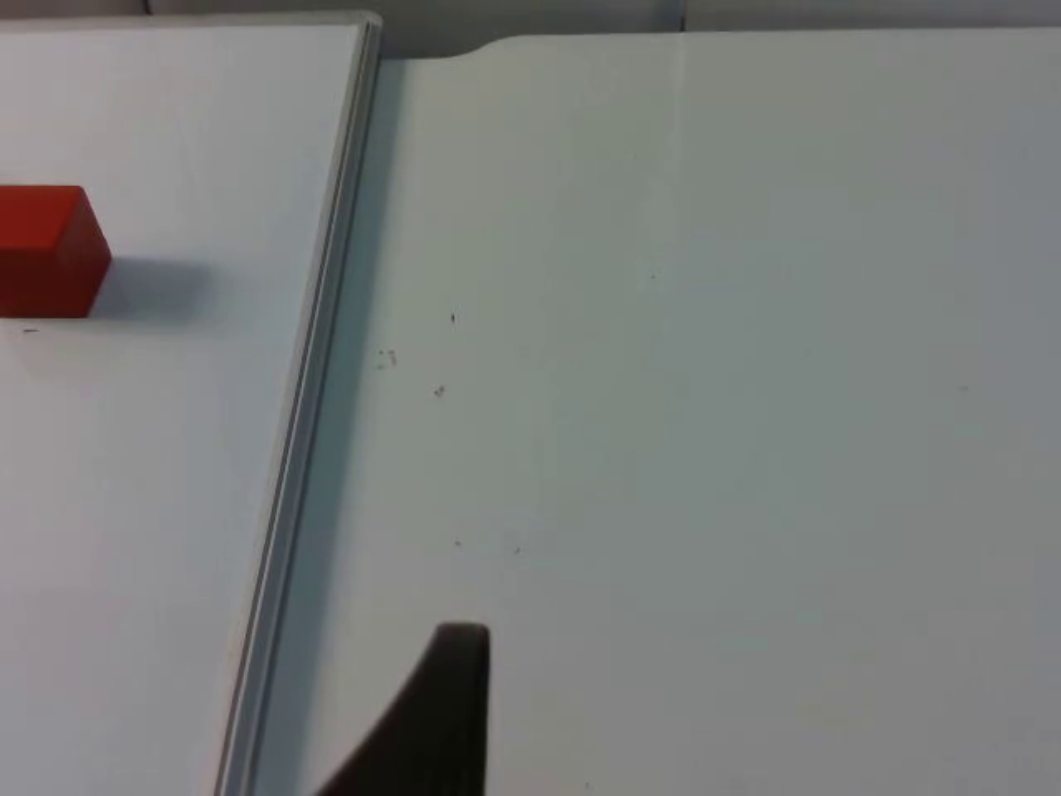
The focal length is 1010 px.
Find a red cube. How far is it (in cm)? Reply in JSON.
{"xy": [47, 251], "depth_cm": 50.2}
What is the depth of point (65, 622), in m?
0.427
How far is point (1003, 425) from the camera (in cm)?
48.9
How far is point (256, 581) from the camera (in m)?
0.438
